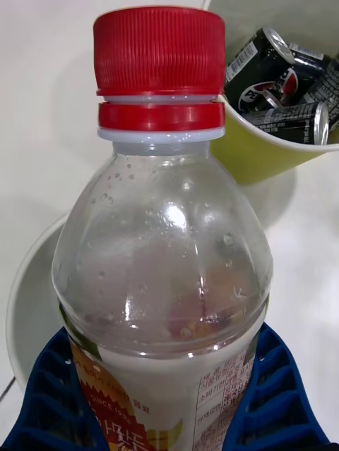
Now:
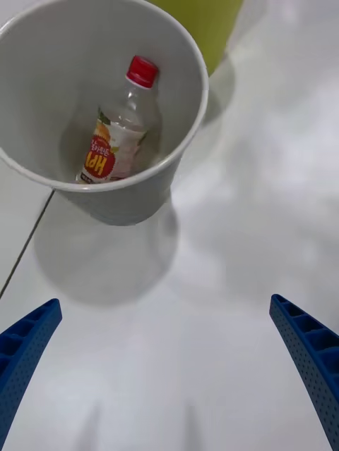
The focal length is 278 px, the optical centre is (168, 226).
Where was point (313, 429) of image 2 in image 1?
out of view
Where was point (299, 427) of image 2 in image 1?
out of view
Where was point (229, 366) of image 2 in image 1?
out of view
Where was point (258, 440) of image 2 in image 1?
out of view
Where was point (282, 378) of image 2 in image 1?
out of view
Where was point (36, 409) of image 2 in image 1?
out of view
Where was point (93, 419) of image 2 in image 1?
out of view
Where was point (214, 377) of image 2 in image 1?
out of view
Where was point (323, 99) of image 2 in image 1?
out of view
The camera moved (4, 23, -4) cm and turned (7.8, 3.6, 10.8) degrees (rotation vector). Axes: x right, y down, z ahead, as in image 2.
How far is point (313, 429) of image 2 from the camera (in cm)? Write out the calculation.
Same point in image 1: out of view, so can't triangulate
Depth ~ 39.5 cm
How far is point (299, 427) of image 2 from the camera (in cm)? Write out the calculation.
Same point in image 1: out of view, so can't triangulate
Depth ~ 39.5 cm
